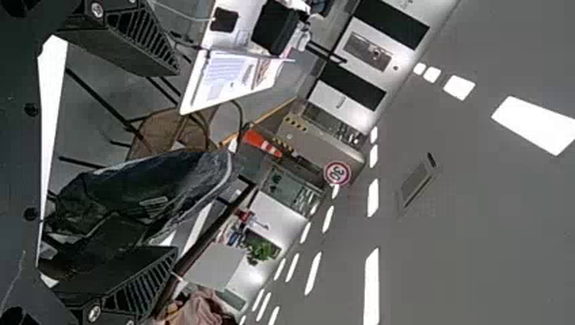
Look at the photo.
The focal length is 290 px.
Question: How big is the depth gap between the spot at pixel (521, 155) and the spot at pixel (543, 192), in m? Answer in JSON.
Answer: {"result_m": 0.39}

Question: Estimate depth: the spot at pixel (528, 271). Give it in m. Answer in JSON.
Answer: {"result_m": 1.72}

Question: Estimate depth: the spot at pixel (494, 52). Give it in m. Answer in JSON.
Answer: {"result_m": 3.86}

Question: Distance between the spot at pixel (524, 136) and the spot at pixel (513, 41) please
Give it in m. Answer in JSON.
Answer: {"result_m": 1.88}

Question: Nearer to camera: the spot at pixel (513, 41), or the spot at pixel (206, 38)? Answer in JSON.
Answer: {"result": "spot at pixel (206, 38)"}

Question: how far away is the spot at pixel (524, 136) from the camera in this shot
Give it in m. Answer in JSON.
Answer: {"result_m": 2.41}

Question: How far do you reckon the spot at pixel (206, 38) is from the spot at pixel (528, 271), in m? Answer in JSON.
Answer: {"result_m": 2.14}

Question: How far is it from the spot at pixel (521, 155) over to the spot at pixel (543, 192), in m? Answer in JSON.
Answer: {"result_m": 0.50}

